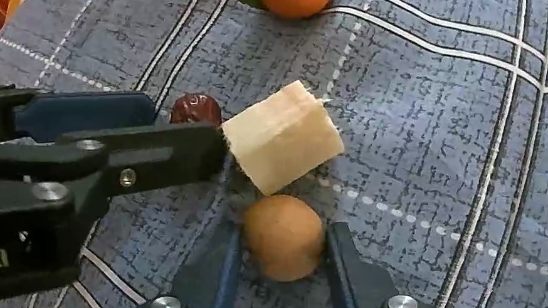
Q1. Estimate the width of the small tan round fruit seen at (282, 229): is it below 1 centimeter? Answer yes or no.
A1. no

Q2. The gripper's maximum opening is 2 centimeters. Is the pale cut chunk narrow enough to go between the fingers? Answer yes or no.
A2. no

Q3. Relative to the pale cut chunk seen at (278, 139), how far left/right, up/down and forward/back is the small tan round fruit seen at (282, 229), using the camera's directions? (Unit: cm) Roughly is fine.
A3. right: 0 centimeters; down: 3 centimeters; back: 0 centimeters

Q4. quick one: in the image, would the small tan round fruit seen at (282, 229) go down or up to get to the dark red wrinkled fruit seen at (202, 108)?
A4. up

